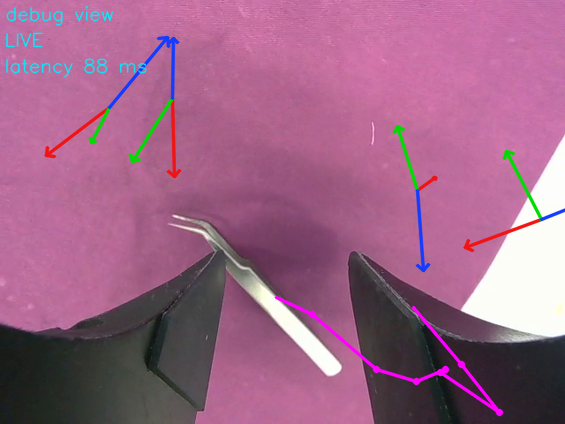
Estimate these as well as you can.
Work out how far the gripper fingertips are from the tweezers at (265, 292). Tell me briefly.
0.028 m in a straight line.
